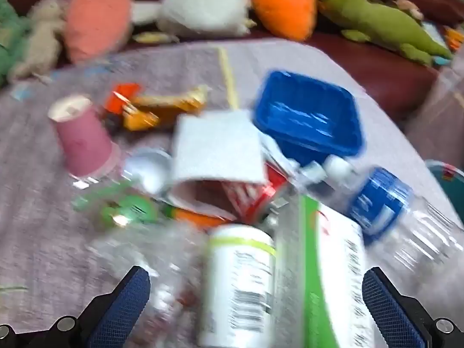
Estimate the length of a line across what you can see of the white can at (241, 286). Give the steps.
Real span ≈ 4.8 cm
Edges: (201, 284), (274, 289)
Apparent span = √((274 - 201)² + (289 - 284)²) = 73 px
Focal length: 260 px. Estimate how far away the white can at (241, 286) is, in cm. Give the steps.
Distance = focal length · real span / apparent span = 260 · 4.8 / 73 = 17.1 cm
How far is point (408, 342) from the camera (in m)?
0.064
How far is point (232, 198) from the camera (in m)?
0.196
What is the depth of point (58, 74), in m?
0.415
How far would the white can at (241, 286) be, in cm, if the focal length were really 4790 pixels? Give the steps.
Distance = focal length · real span / apparent span = 4790 · 4.8 / 73 = 315.0 cm
